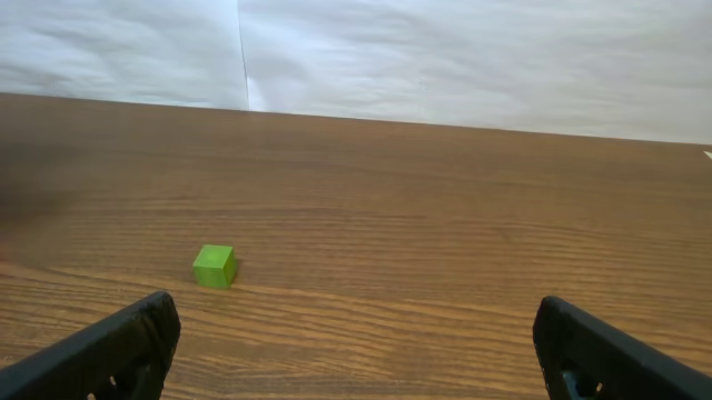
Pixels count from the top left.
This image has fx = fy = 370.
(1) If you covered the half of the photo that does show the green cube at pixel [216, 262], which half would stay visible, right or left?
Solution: Right.
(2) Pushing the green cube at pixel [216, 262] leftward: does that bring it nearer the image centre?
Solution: No.
